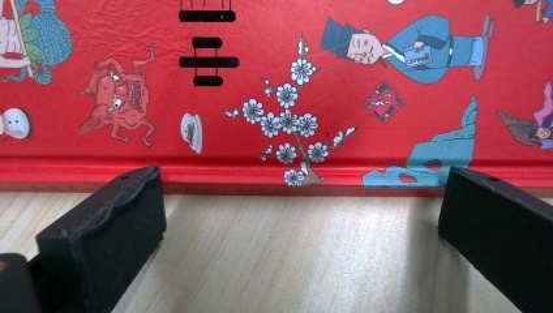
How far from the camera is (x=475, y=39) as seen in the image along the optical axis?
8.1 centimetres

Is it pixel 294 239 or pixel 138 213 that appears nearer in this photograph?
pixel 138 213

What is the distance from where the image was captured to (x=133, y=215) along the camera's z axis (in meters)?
0.07

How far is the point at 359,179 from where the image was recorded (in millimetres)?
86

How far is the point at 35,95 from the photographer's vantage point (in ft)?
0.28

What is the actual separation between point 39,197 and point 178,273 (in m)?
0.05

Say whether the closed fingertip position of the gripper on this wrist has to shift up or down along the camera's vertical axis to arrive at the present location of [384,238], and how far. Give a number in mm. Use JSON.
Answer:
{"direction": "down", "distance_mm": 20}

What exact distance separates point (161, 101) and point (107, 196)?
33mm

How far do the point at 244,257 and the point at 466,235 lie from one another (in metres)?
0.06

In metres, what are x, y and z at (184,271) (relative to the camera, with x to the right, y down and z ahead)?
(-0.029, 0.037, 0.090)

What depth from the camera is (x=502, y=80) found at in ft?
0.27

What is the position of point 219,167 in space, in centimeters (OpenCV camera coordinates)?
(-1.8, 0.3, 8.8)

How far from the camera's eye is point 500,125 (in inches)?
3.34

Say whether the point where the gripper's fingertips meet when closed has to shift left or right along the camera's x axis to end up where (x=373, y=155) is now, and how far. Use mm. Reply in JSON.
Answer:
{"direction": "right", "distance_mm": 20}

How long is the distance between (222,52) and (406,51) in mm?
53

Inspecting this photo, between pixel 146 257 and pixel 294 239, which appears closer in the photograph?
pixel 146 257

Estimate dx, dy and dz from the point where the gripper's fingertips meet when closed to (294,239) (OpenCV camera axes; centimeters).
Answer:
(-0.4, 2.0, -1.9)

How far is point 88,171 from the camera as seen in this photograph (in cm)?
8.7

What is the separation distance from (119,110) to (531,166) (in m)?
0.13

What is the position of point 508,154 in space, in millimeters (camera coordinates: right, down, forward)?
(71, -1, 87)

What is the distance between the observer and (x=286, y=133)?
8.6cm

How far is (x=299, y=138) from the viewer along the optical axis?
0.09 metres

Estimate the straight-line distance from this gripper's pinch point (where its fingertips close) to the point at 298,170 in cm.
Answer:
2.7

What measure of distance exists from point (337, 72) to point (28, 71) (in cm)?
9.1
